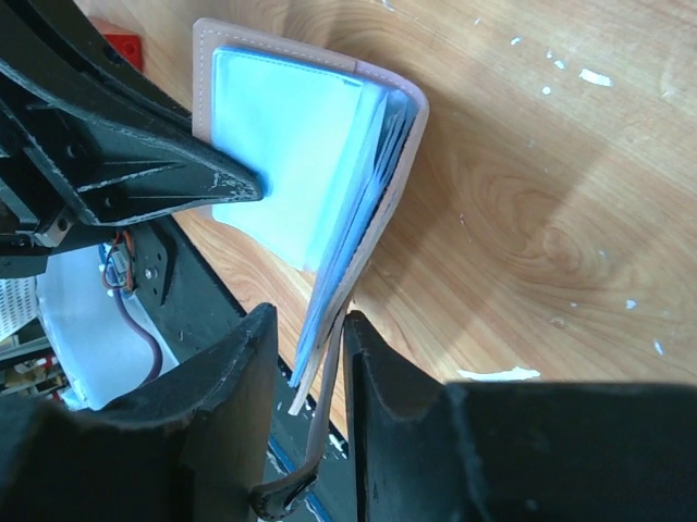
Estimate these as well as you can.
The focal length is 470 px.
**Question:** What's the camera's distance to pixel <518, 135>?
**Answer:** 5.9 inches.

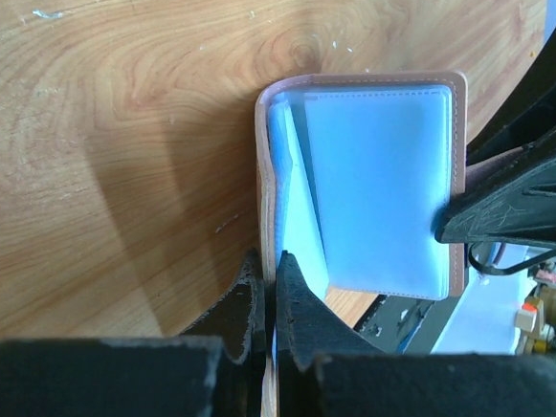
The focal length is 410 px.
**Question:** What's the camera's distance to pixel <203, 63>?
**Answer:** 5.5 inches.

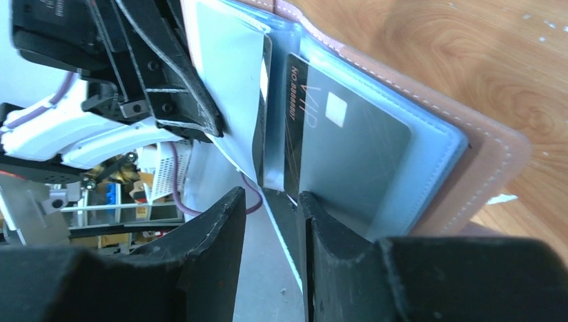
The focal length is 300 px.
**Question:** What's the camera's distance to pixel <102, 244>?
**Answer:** 157.0 inches.

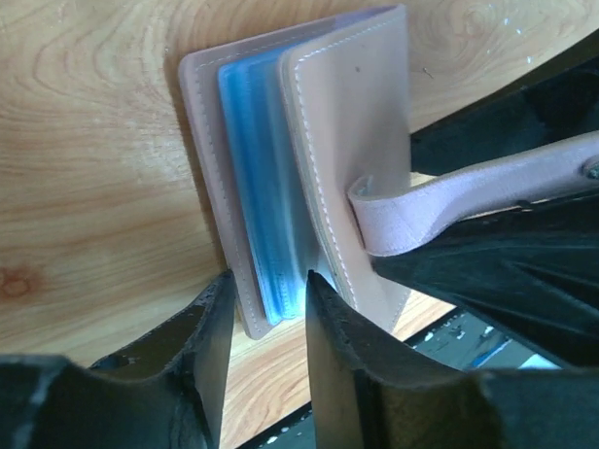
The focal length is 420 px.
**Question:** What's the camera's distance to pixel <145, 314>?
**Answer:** 5.3 inches.

